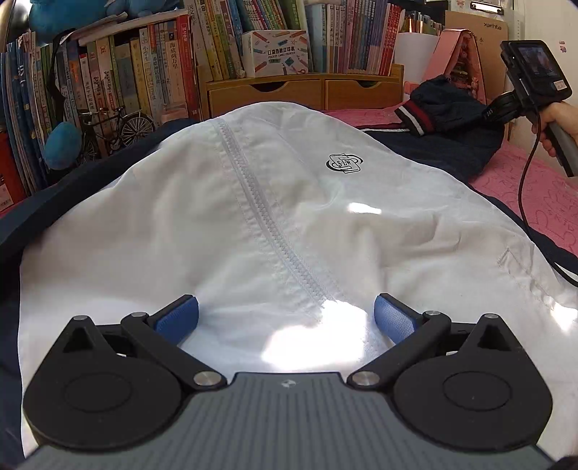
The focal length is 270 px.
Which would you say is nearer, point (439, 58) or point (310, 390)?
point (310, 390)

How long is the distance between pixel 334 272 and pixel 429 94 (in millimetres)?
413

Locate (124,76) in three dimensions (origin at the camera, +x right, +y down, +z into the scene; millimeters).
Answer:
(-286, -275, 348)

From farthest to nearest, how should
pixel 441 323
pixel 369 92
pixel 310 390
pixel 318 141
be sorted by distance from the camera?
pixel 369 92, pixel 318 141, pixel 441 323, pixel 310 390

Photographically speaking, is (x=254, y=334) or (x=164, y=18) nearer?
(x=254, y=334)

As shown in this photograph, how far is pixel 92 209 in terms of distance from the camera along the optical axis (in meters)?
0.158

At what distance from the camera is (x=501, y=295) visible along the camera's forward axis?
14.2 cm

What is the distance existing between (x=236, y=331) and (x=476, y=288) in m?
0.158

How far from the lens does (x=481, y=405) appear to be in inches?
1.62

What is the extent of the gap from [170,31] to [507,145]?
2.448ft

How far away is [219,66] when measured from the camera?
1.460 ft

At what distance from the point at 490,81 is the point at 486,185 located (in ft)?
1.426

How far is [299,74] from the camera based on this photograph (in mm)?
458

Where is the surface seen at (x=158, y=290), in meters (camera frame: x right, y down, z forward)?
(-0.082, 0.035, 0.155)

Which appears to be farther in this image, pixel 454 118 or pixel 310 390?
pixel 454 118

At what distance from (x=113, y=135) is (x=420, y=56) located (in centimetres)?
68.1

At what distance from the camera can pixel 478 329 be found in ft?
0.243

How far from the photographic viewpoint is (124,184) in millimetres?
173

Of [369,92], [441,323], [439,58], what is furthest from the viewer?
[369,92]

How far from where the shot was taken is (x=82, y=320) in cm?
7.6

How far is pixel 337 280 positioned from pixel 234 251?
0.228ft

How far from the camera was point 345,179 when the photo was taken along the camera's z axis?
0.232 m

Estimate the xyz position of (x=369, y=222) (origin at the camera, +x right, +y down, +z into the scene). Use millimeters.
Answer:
(58, -8, 185)
